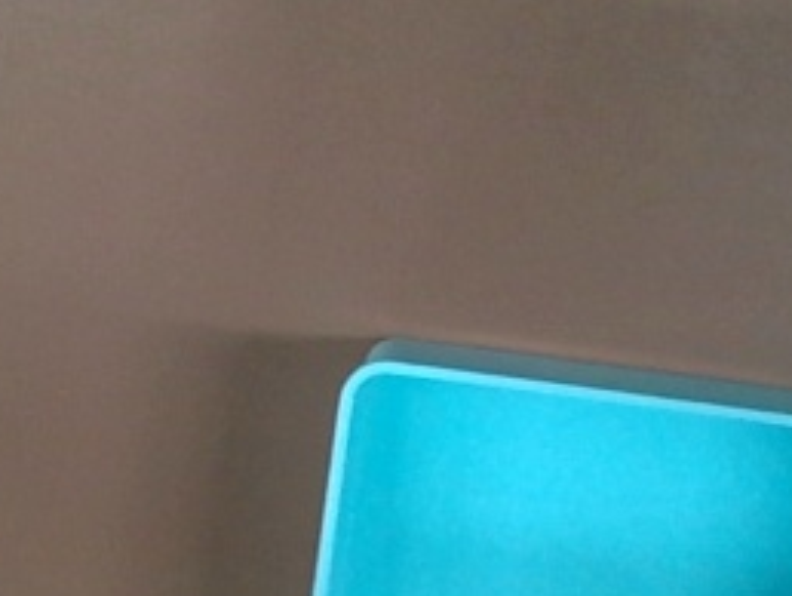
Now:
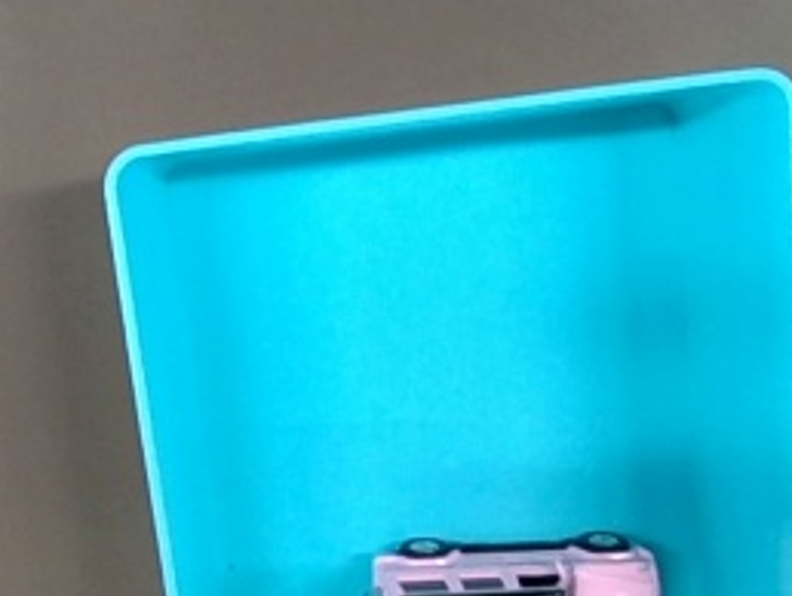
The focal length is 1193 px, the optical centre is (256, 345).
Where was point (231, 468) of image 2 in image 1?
out of view
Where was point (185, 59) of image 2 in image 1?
[428, 244]
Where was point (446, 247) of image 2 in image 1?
[639, 495]
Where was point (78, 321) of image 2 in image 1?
[246, 470]
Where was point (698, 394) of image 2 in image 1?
out of view
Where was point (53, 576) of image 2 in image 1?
out of view
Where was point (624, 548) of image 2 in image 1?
out of view
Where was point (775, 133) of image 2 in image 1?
out of view
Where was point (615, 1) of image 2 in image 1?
out of view
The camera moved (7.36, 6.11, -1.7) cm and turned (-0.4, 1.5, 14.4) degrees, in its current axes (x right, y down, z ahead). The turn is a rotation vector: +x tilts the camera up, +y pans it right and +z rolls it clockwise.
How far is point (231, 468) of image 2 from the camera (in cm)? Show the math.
In image 1: out of view, so can't triangulate
Estimated depth ≈ 53.6 cm
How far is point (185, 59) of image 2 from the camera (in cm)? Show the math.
In image 1: (428, 244)
Lens distortion: small
Without the rotation = (428, 244) rotated by (0.4, -1.5, -14.4) degrees = (365, 200)
Shift in x = 365 - 185 = 180 px
Pixels from centre = 365 - 256 = 109 px
Depth = (focal length × move right - pixels from centre × move ahead) / shift = (1193 × 7.36 - 109 × (-1.7)) / 180 = (8780.48 - (-185.3)) / 180 = 8965.78 / 180 = 49.8 cm
